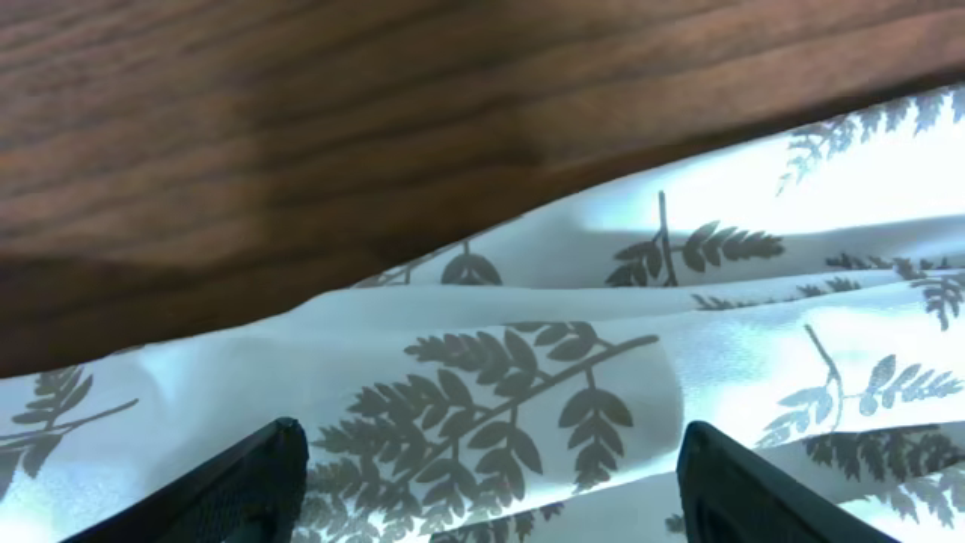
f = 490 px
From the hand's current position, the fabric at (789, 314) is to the right.
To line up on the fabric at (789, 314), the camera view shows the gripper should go up.
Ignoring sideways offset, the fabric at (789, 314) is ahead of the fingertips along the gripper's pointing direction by 2.5 centimeters.
